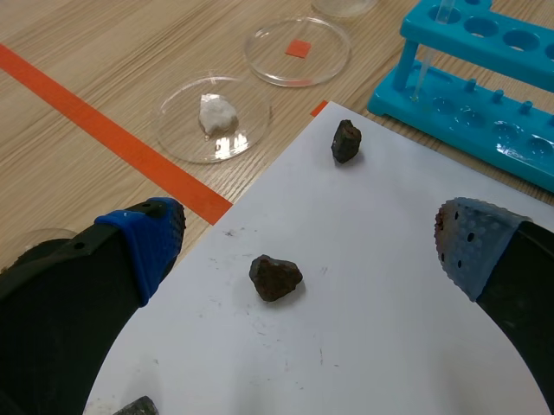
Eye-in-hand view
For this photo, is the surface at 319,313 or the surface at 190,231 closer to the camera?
The surface at 319,313, by the look of it.
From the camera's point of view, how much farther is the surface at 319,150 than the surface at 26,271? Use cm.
About 18.3cm.
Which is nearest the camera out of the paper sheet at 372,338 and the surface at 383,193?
Going with the paper sheet at 372,338.
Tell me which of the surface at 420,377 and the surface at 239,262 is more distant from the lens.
The surface at 239,262 is deeper.
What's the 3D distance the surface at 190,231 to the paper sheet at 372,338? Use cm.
approx 12.6cm
